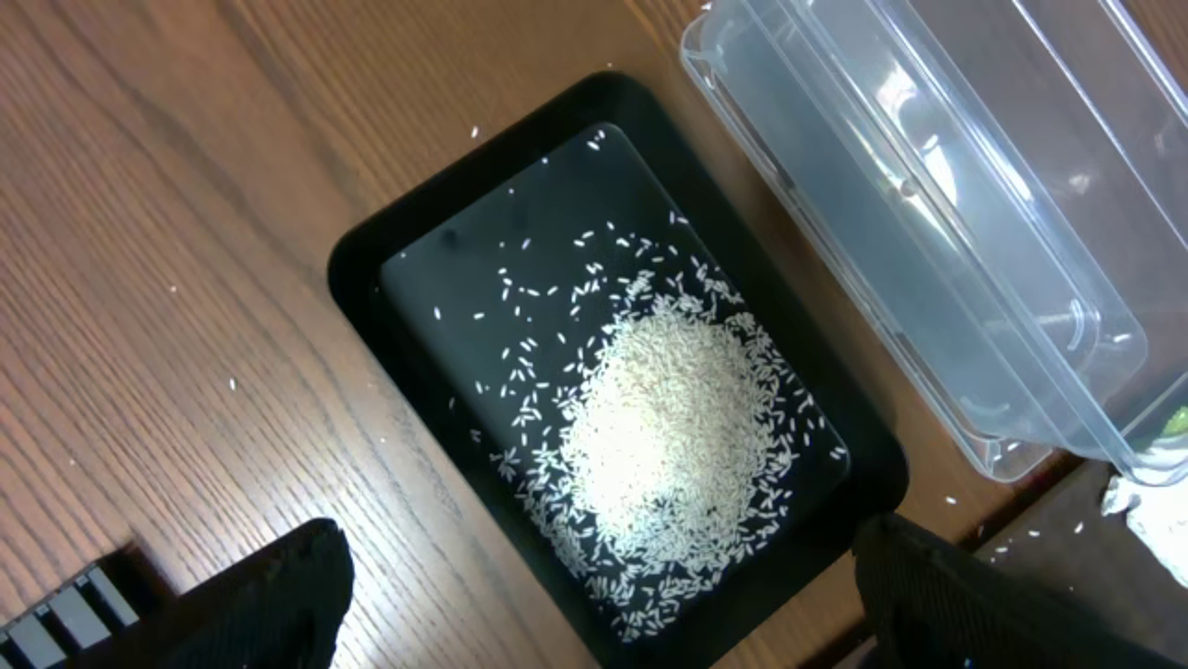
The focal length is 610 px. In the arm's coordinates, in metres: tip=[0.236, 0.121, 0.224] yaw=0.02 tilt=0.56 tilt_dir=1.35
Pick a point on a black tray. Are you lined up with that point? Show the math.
Black tray: at (509, 197)
Spot straight below the gripper: (533, 434)
Gap right in the image ≈ -0.014 m
Gap up in the image ≈ 0.128 m
Image right, in the arm's axes = (cos(yaw), sin(yaw)) = (cos(0.02), sin(0.02)) = (1.000, 0.020)
Image up, in the arm's axes = (-sin(yaw), cos(yaw)) = (-0.020, 1.000)
Move = gap right × image right + gap up × image up = -0.014 × (1.000, 0.020) + 0.128 × (-0.020, 1.000) = (-0.017, 0.128) m
Goal = tip + move = (0.236, 0.121) + (-0.017, 0.128) = (0.219, 0.249) m
Distance to move = √((-0.017)² + 0.128²) = 0.129 m
Lined up (within 0.02 m)? 0.129 ≥ 0.02, so no
